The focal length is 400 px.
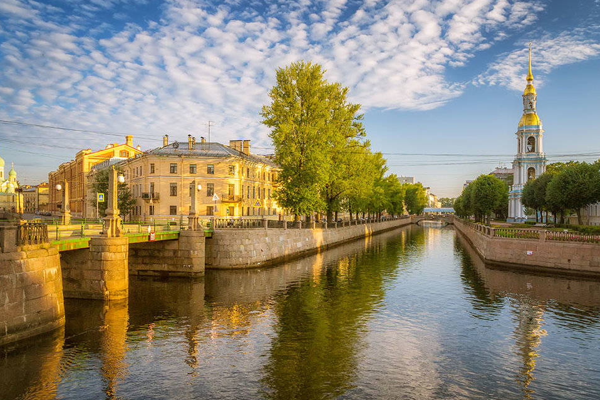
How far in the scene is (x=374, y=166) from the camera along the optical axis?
72.9 m

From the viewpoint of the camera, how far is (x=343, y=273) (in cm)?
3636

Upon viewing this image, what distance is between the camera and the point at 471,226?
67.6 metres

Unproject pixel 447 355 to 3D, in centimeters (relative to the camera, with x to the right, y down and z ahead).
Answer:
(579, 612, 1545)

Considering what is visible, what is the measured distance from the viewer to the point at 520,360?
15004mm

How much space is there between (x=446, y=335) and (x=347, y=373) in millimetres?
6558

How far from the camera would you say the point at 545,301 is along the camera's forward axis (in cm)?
2467

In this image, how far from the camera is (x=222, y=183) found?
5904cm

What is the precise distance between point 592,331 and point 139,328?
21434 mm

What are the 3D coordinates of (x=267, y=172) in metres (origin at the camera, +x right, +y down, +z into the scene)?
(-6.07, -5.21, 76.75)

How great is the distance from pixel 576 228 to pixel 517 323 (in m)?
34.1

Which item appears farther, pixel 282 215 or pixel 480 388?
pixel 282 215

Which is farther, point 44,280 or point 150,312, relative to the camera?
point 150,312

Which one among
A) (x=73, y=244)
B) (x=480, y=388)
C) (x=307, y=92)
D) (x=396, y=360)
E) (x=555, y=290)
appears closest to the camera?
(x=480, y=388)

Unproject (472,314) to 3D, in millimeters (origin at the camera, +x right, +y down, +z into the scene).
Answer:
(9546, 6337, 21798)

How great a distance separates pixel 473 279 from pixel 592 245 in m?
9.96

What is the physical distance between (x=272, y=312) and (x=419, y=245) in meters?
48.9

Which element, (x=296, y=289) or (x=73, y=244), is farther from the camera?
(x=296, y=289)

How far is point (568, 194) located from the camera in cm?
6088

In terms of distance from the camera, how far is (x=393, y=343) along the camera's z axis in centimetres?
1695

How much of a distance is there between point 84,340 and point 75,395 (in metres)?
5.41

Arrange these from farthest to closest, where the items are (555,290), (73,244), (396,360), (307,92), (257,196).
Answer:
(257,196) → (307,92) → (555,290) → (73,244) → (396,360)

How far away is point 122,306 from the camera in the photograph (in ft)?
76.2
